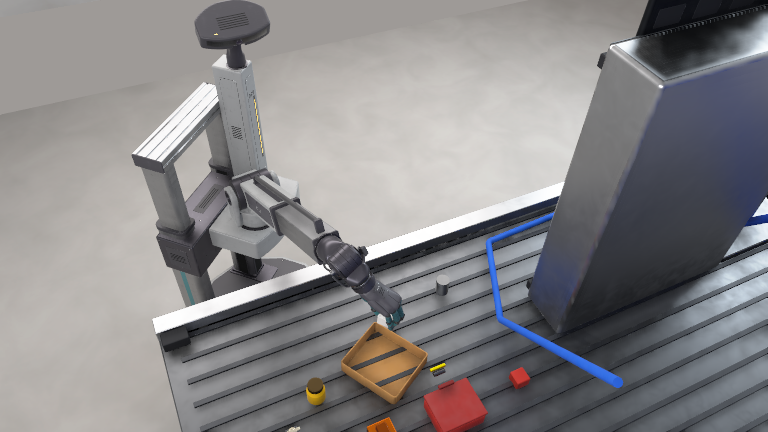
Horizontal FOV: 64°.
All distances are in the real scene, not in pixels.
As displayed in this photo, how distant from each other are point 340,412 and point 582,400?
712 millimetres

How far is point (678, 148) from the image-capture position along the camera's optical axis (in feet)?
4.818

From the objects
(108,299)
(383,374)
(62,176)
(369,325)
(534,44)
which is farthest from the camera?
(534,44)

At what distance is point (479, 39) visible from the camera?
4.822 metres

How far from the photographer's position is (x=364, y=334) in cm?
188.2

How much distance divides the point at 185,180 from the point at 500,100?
2.172 m

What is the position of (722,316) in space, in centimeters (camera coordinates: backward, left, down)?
(-201.5, -111.4, 33.1)

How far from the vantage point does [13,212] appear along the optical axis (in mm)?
3414

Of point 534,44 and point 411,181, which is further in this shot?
point 534,44

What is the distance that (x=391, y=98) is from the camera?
4250 mm

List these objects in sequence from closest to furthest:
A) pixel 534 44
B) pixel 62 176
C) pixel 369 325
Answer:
pixel 369 325 → pixel 62 176 → pixel 534 44

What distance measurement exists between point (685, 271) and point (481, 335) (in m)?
0.735

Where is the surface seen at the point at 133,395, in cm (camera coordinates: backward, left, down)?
(-268.3, 109.8, 78.7)

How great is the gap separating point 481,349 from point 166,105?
306.2 centimetres

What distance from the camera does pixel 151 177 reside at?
1964 millimetres

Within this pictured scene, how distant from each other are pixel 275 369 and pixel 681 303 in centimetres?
135.4

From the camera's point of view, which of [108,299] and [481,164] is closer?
[108,299]

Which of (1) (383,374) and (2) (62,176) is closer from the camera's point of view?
(1) (383,374)

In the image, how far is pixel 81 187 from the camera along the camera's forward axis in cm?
356.4

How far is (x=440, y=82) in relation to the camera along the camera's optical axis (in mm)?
4400

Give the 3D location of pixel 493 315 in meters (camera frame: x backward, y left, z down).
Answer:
(-1.997, -0.357, 0.325)

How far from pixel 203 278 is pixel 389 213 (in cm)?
137.6

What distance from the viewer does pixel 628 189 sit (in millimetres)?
1499
